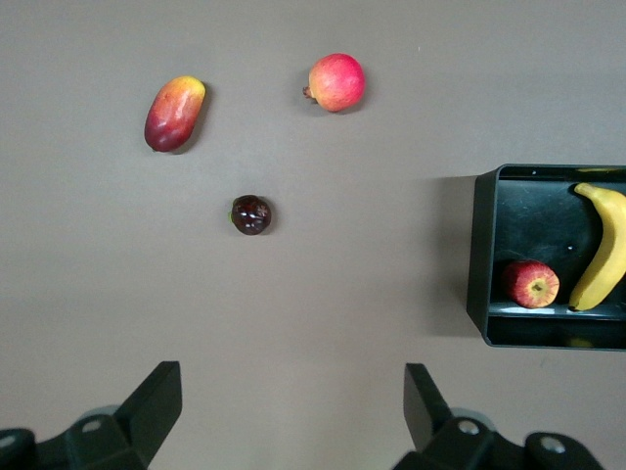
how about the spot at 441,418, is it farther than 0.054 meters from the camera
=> Yep.
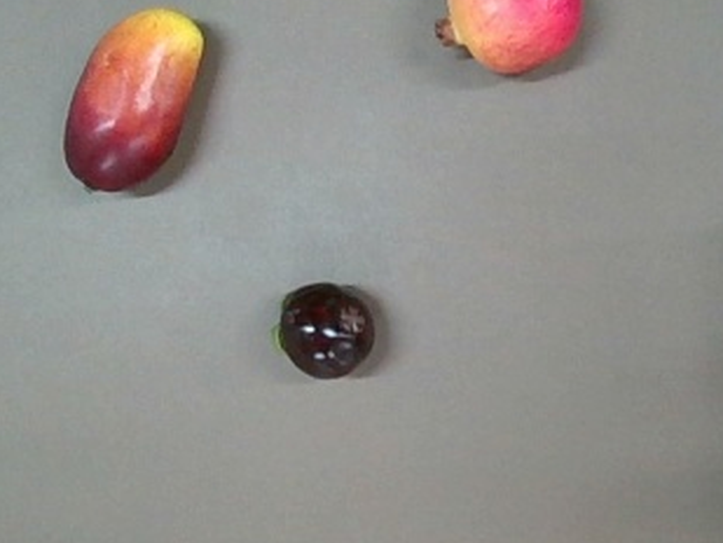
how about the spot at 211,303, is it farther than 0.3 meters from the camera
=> Yep.
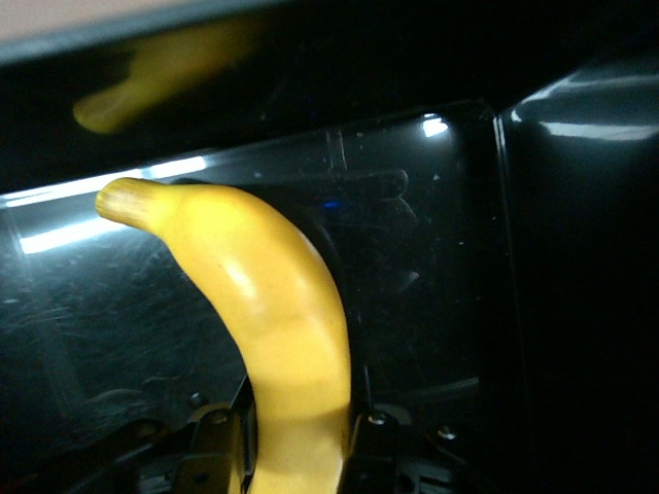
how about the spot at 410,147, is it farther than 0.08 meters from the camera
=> Yep.
